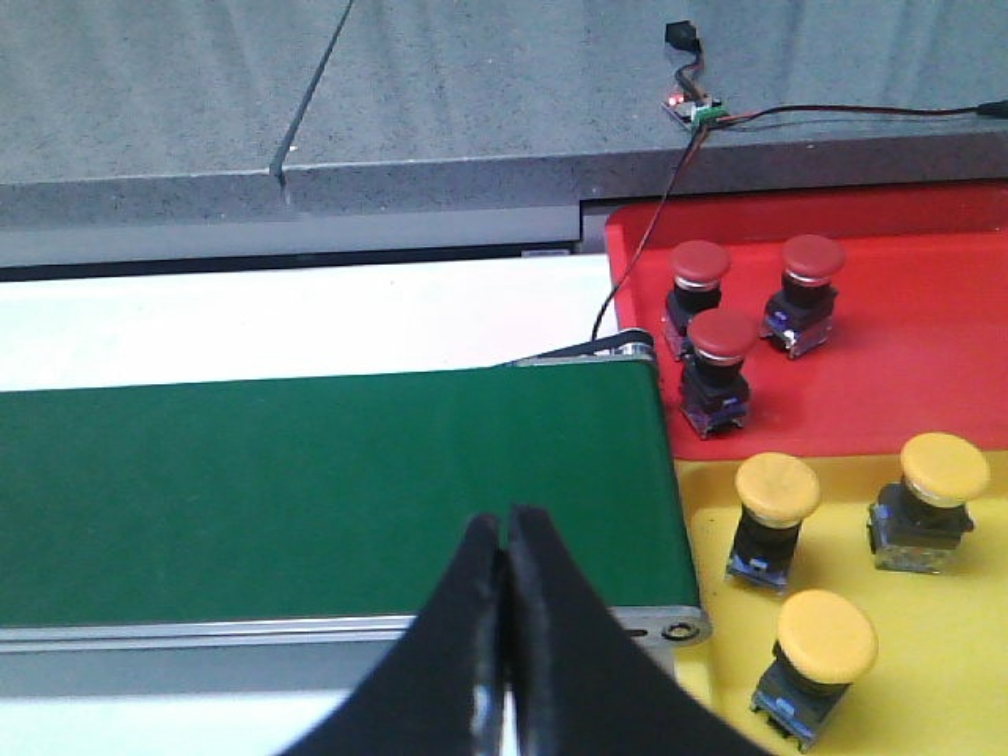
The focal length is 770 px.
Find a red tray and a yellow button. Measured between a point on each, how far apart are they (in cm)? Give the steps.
Red tray: pixel (911, 361), depth ≈ 51.1 cm
Yellow button: pixel (827, 637), depth ≈ 30.9 cm
Offset in the image plane ≈ 17.7 cm
Depth offset = 51.1 − 30.9 = 20.2 cm
Total distance = √(offset in the image plane² + depth offset²) = √(17.7² + 20.2²) = 26.9 cm
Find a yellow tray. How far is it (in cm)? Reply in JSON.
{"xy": [933, 696], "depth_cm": 36.2}
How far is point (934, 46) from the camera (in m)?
0.630
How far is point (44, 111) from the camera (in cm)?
66.9
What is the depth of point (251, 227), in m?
0.616
